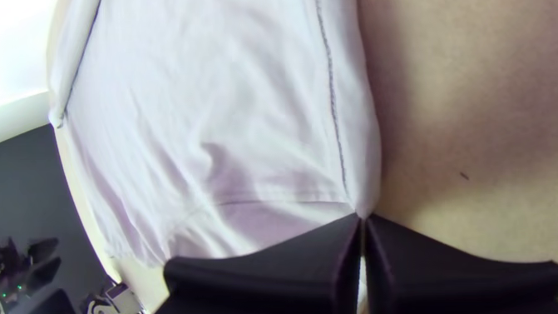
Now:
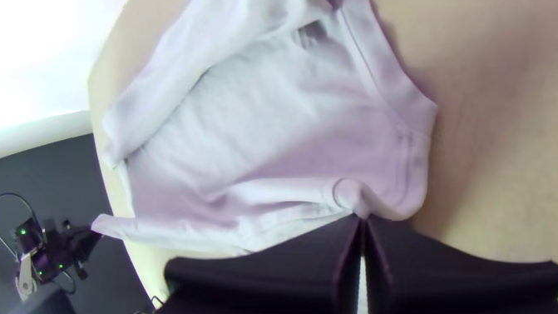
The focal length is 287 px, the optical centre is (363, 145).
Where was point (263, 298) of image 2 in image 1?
on the gripper
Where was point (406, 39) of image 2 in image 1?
out of view
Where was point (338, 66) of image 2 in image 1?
out of view
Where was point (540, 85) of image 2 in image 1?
out of view
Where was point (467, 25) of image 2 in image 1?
out of view
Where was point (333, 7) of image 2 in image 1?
out of view
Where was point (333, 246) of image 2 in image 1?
on the gripper
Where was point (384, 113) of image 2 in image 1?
out of view
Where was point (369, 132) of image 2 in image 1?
out of view
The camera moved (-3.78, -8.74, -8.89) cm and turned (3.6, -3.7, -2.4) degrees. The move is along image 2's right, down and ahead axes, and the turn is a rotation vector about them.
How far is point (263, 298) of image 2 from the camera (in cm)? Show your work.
In image 1: it moves with the camera, so can't triangulate
Depth ≈ 3.7 cm
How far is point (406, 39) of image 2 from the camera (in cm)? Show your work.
In image 1: out of view, so can't triangulate
Depth ≈ 17.2 cm
